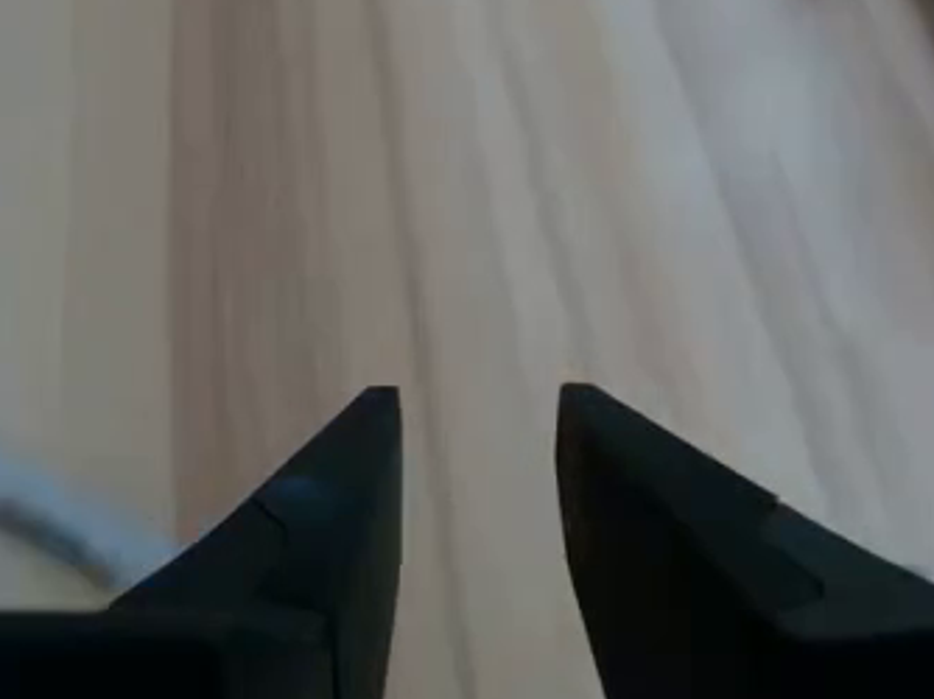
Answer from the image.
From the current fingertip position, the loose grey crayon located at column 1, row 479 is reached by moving 73 mm to the left, 27 mm down and 28 mm forward.
